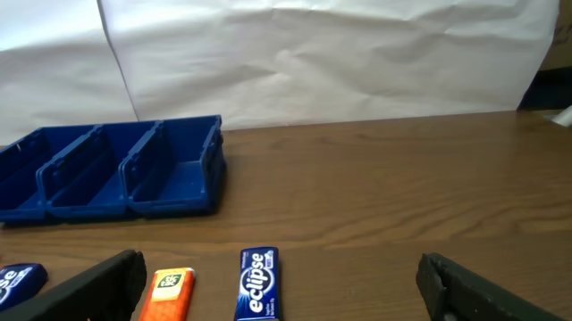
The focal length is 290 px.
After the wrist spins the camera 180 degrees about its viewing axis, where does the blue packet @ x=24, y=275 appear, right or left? right
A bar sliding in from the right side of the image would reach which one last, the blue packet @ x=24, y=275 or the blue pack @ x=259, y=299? the blue packet
